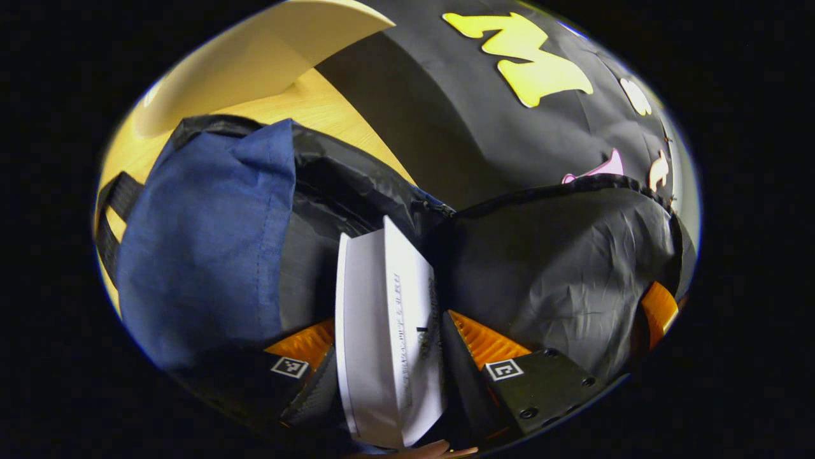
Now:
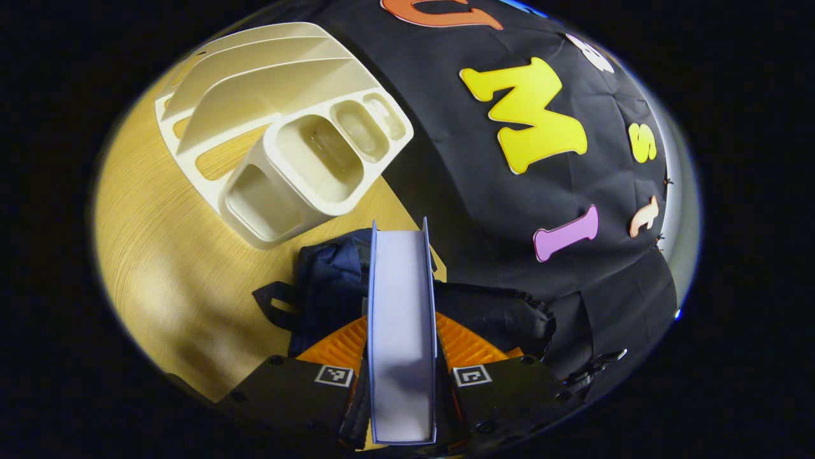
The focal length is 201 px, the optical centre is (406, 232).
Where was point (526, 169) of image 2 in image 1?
[538, 103]
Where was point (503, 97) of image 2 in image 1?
[493, 36]
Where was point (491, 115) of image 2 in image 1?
[485, 48]
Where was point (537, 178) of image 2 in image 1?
[552, 114]
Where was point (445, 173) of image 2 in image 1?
[442, 104]
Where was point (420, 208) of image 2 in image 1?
[415, 154]
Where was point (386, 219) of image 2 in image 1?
hidden
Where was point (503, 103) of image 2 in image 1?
[495, 40]
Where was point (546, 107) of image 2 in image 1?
[540, 48]
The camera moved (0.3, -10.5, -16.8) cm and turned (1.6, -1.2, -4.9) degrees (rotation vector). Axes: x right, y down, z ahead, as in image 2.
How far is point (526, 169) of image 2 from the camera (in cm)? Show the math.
Match in image 1: (538, 103)
Lens distortion: too large to triangulate
Estimated depth ≈ 46.1 cm
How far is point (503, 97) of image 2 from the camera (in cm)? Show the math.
Match in image 1: (493, 36)
Lens distortion: too large to triangulate
Estimated depth ≈ 34.9 cm
